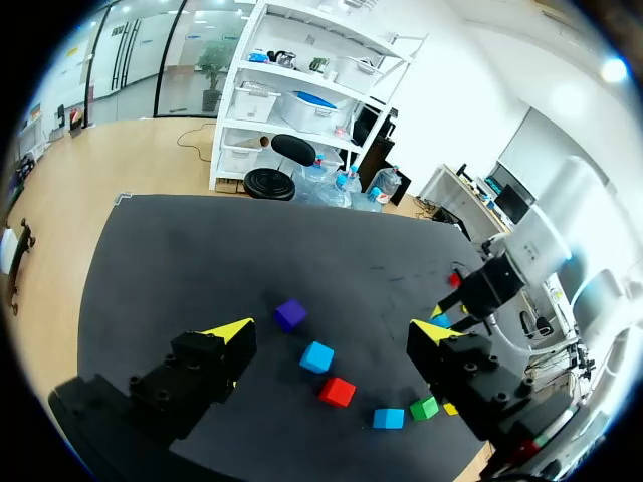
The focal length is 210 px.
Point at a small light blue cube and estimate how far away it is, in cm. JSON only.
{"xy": [317, 355], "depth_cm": 23.1}
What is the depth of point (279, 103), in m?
1.329
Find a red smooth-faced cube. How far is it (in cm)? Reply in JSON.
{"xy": [338, 392], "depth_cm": 20.7}
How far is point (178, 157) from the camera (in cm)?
145.8
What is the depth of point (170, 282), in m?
0.229
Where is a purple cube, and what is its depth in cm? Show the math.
Pixel: (288, 313)
Edge pixels: (280, 306), (298, 324)
Size in the image = √((298 - 280)² + (324 - 306)²) = 25 px
Physical size ≈ 3.2 cm
Distance = focal length × physical size / size in the image = 210 × 3.2 / 25 = 26.9 cm
